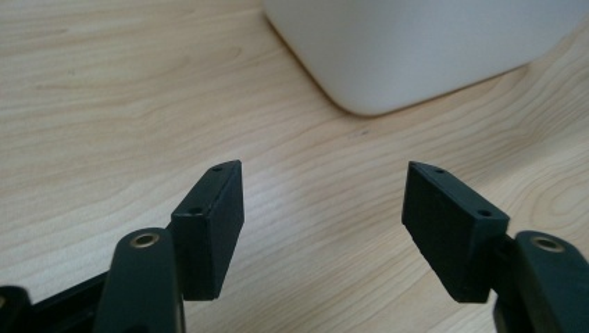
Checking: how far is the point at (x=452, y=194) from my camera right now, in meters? 0.08
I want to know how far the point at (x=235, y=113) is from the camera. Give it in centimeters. 21
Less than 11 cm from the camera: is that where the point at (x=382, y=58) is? No.
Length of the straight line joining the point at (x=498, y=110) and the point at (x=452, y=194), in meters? 0.22
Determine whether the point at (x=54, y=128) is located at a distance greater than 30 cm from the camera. No.
